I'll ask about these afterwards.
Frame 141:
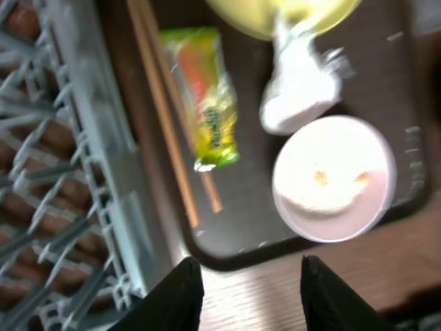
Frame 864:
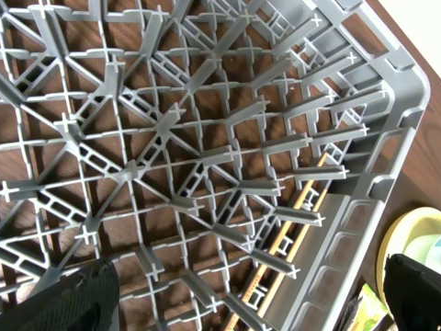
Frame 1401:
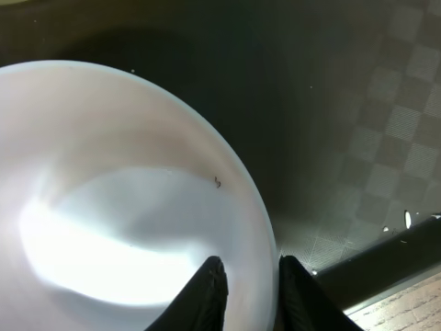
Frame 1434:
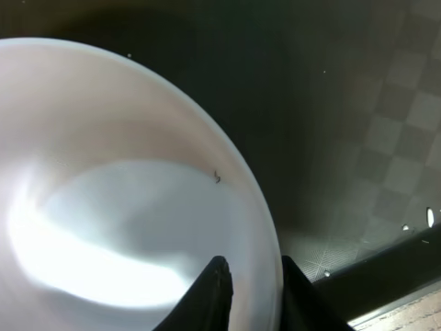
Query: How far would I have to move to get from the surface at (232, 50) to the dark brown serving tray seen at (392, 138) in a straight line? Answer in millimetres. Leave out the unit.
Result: 66
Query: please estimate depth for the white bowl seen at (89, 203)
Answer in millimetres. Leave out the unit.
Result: 110
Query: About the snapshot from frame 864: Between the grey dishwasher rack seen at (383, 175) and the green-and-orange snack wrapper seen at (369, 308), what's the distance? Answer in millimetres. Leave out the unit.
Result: 198
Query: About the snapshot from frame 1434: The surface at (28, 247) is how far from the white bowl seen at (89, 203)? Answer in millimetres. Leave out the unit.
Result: 28
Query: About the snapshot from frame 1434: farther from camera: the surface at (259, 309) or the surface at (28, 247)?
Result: surface at (28, 247)
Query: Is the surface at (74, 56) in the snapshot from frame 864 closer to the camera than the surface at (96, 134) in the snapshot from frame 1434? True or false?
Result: False
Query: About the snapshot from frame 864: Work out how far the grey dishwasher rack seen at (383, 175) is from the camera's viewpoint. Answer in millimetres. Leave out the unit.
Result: 302
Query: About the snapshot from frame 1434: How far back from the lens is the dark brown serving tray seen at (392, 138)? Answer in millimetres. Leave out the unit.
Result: 102
